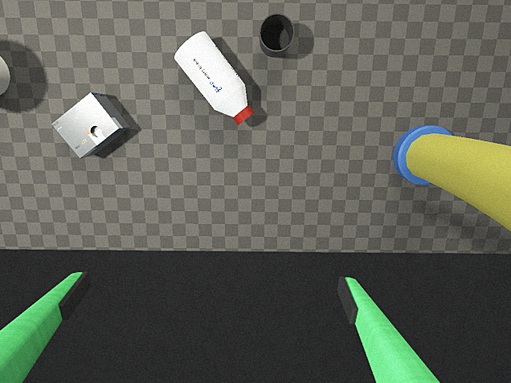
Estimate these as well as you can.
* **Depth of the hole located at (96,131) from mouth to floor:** 0.6 centimeters
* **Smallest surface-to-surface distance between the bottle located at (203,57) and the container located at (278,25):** 4.8 centimeters
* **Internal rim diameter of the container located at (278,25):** 4.2 centimeters
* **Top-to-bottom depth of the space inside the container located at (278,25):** 4.3 centimeters
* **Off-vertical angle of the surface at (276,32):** 90 deg
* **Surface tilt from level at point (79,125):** 0 deg
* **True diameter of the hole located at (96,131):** 1.6 centimeters
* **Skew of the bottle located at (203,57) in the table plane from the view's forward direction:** 37 deg
